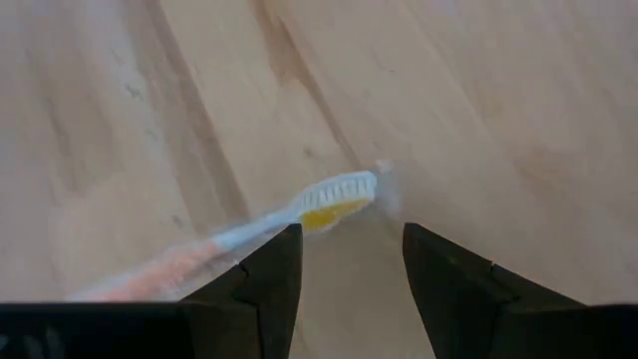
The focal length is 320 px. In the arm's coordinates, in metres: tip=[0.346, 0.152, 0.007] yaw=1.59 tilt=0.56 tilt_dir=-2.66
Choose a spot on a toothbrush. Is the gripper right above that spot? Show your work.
Toothbrush: at (340, 195)
Spot straight below the gripper: (357, 234)
Error right in the picture: about -0.005 m
Error up in the picture: about 0.014 m
Picture right, in the arm's axes = (cos(yaw), sin(yaw)) = (cos(1.59), sin(1.59)) = (-0.019, 1.000)
Picture up, in the arm's axes = (-sin(yaw), cos(yaw)) = (-1.000, -0.019)
Move = error right * picture right + error up * picture up = -0.005 * (-0.019, 1.000) + 0.014 * (-1.000, -0.019) = (-0.014, -0.005) m
Target = tip + move = (0.346, 0.152) + (-0.014, -0.005) = (0.332, 0.147) m
Distance to move = sqrt((-0.014)^2 + (-0.005)^2) = 0.015 m
Lined up (within 0.02 m)? 0.015 < 0.02, so yes
